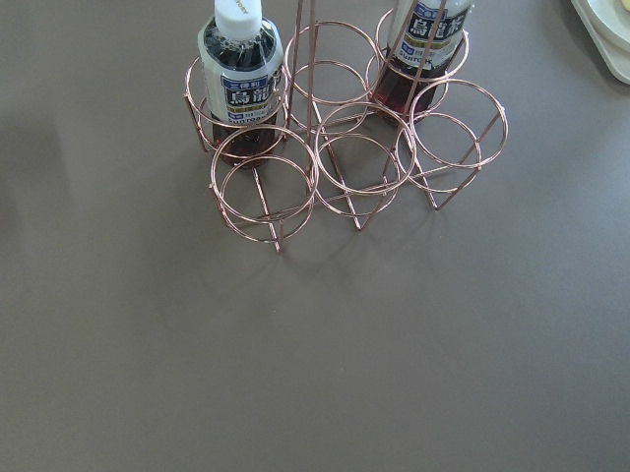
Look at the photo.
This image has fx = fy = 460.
Is the spot at (295, 392) nearer to the point the photo was taken from than the spot at (94, 71)? yep
Determine the distance from the spot at (525, 423) to the spot at (71, 289). Round it. Spell it out. forty-four centimetres
How far away from the viewer does the spot at (525, 423) sit? Round it. Spell it out. forty-two centimetres
Judging from the image, how far is the spot at (295, 392) from the spot at (321, 316)? Round it. Spell it out. seven centimetres
Please tell me the depth of the spot at (71, 289) as seen from the camera. Round it. Spell it out. forty-three centimetres
How far away from the viewer does the spot at (563, 320) sit? Round it. Spell it out. forty-five centimetres
If you stretched a string from the spot at (94, 71) straight to the spot at (563, 320), how long would it be? Round it. Spell it out. fifty-five centimetres
